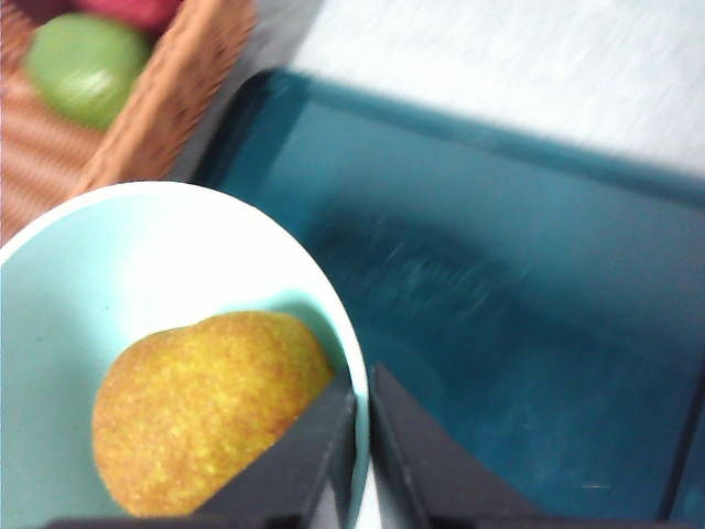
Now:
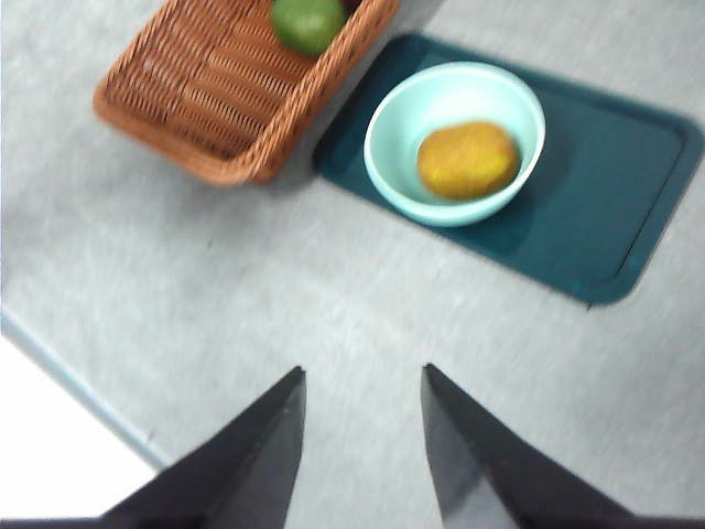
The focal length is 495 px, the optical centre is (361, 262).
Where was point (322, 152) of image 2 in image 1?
hidden
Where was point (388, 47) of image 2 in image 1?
[240, 98]
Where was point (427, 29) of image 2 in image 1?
[298, 61]
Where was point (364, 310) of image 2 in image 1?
out of view
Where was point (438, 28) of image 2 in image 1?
[316, 56]
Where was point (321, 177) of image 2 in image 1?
hidden
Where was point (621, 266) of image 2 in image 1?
[677, 490]
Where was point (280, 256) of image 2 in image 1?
hidden
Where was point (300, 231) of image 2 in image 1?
hidden
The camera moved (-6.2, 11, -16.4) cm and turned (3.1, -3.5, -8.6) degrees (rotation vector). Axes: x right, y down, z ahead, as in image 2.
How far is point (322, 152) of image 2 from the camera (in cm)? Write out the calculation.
In image 1: hidden, so can't triangulate
Depth by eye ~ 43.0 cm
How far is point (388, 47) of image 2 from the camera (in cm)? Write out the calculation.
In image 1: (240, 98)
Lens distortion: small
Corrected for the turn = (240, 98) rotated by (-3.1, 3.5, 8.6) degrees = (296, 115)
Disparity in x = 296 - 388 = -92 px
Pixels from centre = 296 - 361 = -65 px
Depth = (focal length * move right - pixels from centre * move ahead) / disparity = (495 * (-6.2) - (-65) * (-16.4)) / (-92) = (-3069 - 1066) / (-92) = -4135 / (-92) = 44.9 cm
